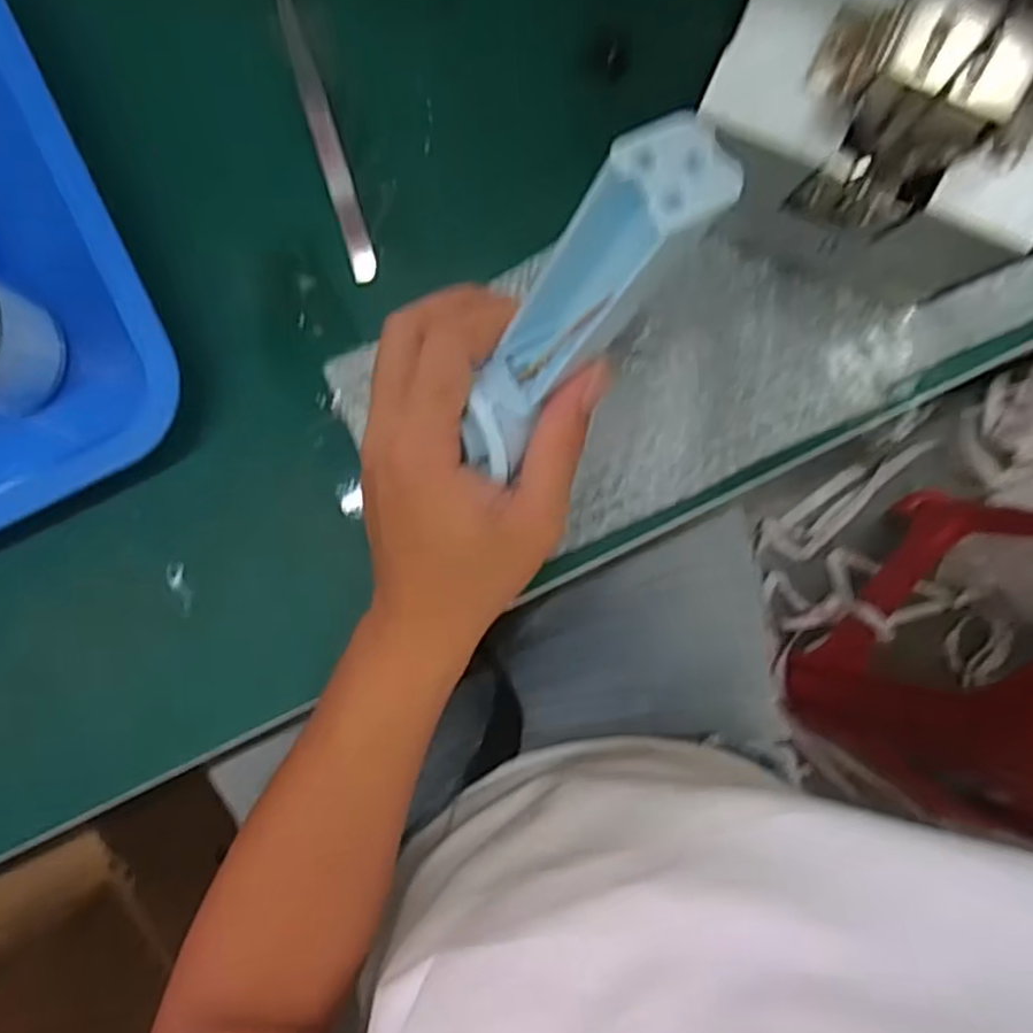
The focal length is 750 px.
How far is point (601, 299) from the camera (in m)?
0.221
